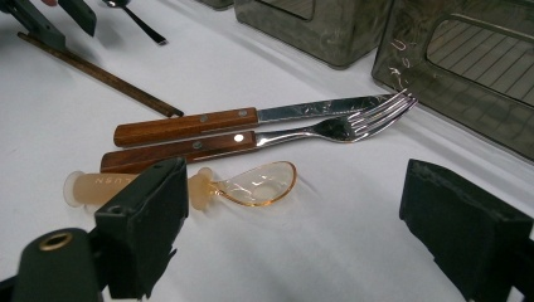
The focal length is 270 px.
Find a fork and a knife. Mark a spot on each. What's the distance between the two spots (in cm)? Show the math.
Fork: at (350, 128), depth ≈ 18.0 cm
Knife: at (153, 131), depth ≈ 18.1 cm
Gap in the image plane ≈ 13.1 cm
Depth gap = 18.1 - 18.0 = 0.1 cm
Total distance = √(gap in the image plane² + depth gap²) = √(13.1² + 0.1²) = 13.1 cm
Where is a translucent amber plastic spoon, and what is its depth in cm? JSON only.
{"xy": [258, 186], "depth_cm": 15.6}
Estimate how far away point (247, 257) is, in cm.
13.4
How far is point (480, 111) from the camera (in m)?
0.17
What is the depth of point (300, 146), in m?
0.18
